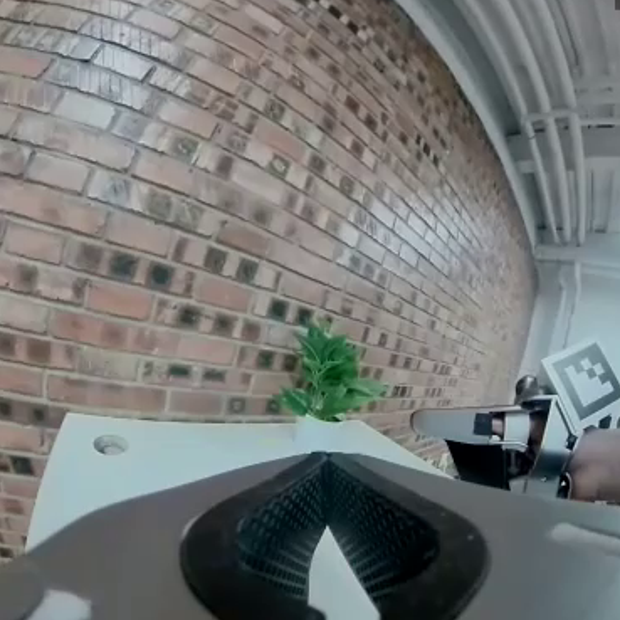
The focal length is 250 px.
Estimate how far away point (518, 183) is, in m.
1.506
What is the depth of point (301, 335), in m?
0.627
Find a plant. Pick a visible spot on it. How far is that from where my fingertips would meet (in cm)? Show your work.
Where the fingertips would meet: pixel (339, 452), depth ~ 11.0 cm
Plant: pixel (331, 387), depth ~ 53.0 cm
Ahead = object depth - fingertip depth = 53.0 - 11.0 = 42.0 cm
Right of the fingertips ~ 1.2 cm
Down from the fingertips ~ 5.6 cm
Distance = sqrt(ahead**2 + right**2 + down**2) = sqrt(42.0**2 + 1.2**2 + 5.6**2) = 42.4 cm
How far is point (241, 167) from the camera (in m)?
0.442
